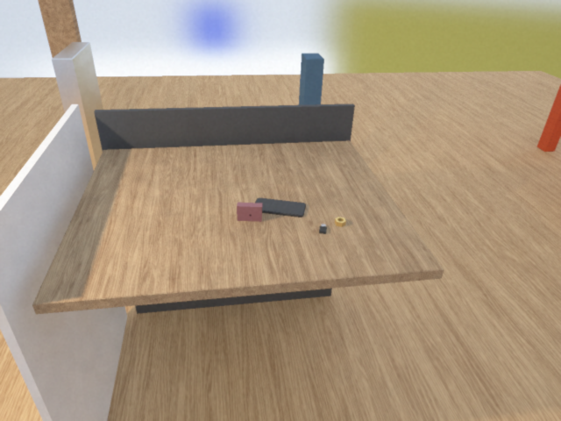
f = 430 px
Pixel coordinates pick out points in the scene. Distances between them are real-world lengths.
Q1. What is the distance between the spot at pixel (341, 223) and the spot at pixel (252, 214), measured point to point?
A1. Roughly 231 millimetres.

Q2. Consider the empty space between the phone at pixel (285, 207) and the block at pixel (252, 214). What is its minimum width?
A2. Roughly 20 millimetres.

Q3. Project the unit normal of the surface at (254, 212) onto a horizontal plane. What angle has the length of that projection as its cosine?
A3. Roughly 1°.

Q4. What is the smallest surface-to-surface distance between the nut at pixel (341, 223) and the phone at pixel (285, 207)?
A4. Roughly 86 millimetres.

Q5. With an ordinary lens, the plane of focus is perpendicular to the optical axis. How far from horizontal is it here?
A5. Roughly 58°.

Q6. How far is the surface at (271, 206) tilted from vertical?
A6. Roughly 90°.

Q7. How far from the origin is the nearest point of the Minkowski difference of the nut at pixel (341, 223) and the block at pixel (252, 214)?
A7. Roughly 193 millimetres.

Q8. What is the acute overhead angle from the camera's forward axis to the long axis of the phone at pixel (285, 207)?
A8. Roughly 81°.

